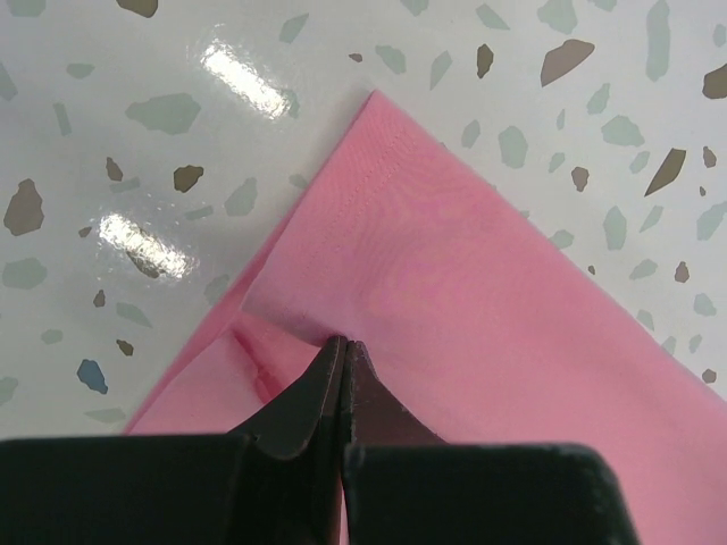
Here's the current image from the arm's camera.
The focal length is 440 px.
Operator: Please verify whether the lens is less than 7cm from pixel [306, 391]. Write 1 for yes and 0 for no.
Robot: 0
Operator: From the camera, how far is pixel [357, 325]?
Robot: about 19cm
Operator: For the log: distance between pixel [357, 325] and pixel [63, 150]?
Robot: about 13cm
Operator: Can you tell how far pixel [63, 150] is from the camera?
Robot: about 16cm
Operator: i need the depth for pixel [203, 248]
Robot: about 17cm
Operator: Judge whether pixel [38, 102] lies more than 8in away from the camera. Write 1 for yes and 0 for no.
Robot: 0
